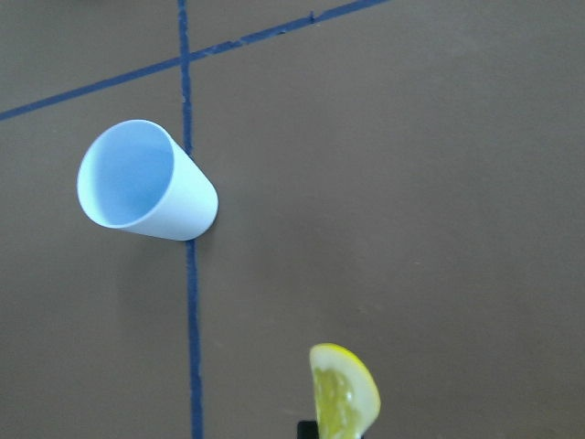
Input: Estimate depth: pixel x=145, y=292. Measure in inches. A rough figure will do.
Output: About 14 in from the camera.
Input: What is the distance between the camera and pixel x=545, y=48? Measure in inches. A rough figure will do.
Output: That's 12 in.
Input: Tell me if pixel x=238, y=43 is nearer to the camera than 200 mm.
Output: No.
